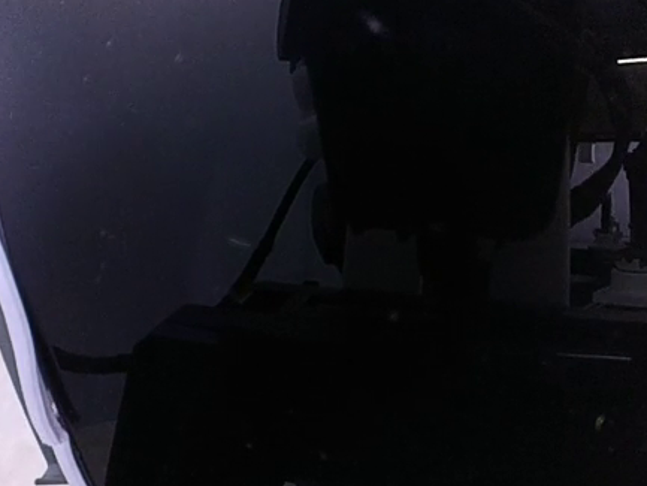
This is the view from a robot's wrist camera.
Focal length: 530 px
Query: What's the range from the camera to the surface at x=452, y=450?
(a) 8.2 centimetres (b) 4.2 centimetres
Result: b
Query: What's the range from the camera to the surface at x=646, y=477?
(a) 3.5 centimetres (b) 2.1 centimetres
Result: a
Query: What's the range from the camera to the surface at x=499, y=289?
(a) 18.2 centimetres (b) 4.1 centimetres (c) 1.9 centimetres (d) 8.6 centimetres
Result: b
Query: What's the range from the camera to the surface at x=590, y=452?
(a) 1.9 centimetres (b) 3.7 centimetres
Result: b
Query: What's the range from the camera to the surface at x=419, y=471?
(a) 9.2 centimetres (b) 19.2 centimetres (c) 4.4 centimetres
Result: c
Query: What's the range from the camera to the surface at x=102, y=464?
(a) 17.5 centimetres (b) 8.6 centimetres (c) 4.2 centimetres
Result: c
